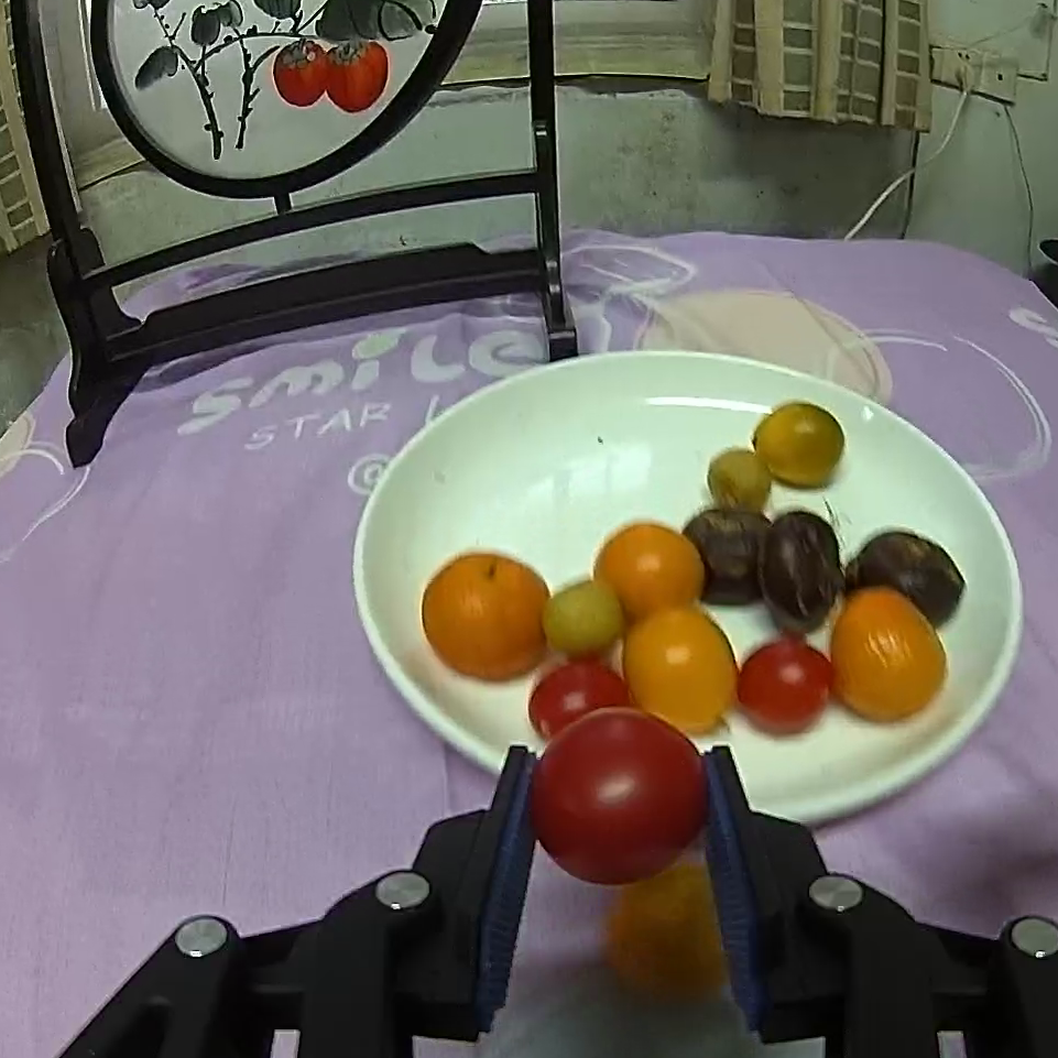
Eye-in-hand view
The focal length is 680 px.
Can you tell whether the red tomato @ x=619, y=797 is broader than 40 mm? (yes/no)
No.
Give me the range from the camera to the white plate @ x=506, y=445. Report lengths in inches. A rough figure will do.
Its depth is about 12 in.
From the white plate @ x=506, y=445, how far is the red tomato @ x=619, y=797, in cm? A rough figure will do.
Roughly 24 cm.
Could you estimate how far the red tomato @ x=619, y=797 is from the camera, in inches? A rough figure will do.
It's about 4 in away.
